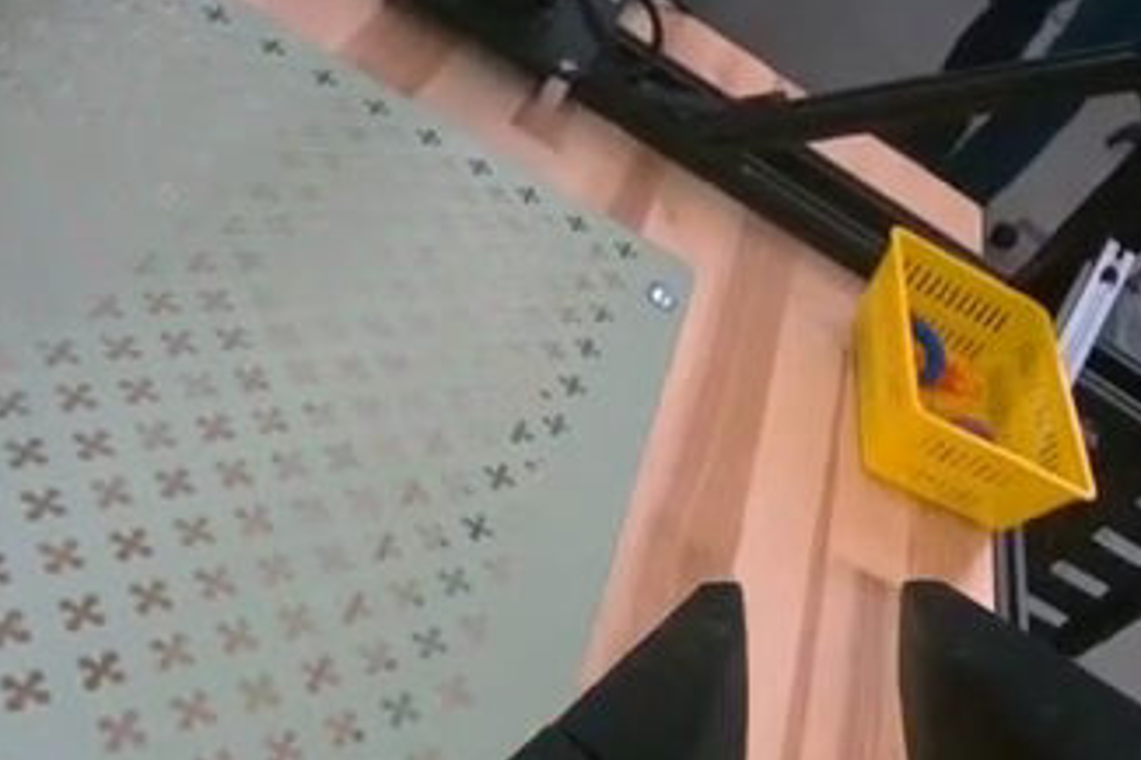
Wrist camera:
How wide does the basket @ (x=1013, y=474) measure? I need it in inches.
5.2
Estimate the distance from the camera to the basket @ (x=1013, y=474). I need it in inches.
21.9
